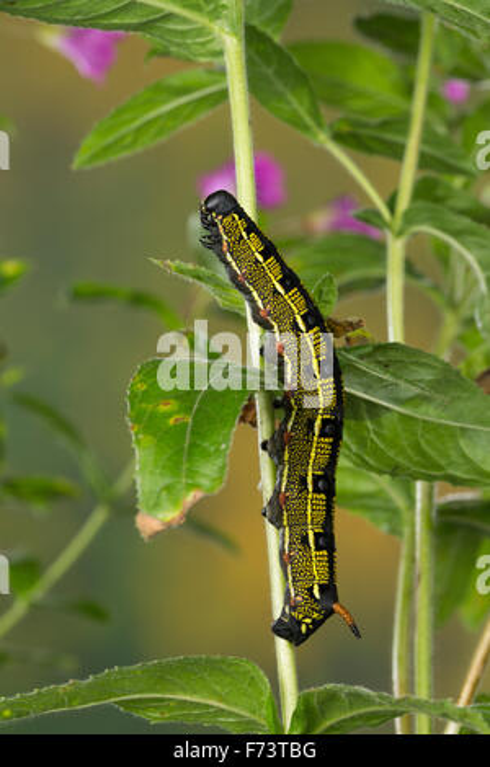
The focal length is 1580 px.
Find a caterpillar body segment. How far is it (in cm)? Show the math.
Pixel: (299, 420)
Opposite edges: (231, 195), (325, 619)
Size in the image = √((325 - 231)² + (619 - 195)²) = 434 px
True size ≈ 6.5 cm
Depth = focal length × true size / size in the image = 1580 × 6.5 / 434 = 23.7 cm
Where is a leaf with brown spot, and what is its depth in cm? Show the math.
Pixel: (178, 443)
Opposite edges: (160, 531), (196, 361)
Size in the image = √((196 - 160)² + (531 - 361)²) = 174 px
True size ≈ 2.5 cm
Depth = focal length × true size / size in the image = 1580 × 2.5 / 174 = 22.7 cm
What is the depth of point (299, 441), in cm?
23.6
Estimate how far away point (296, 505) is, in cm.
23.6
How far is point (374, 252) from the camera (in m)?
0.335
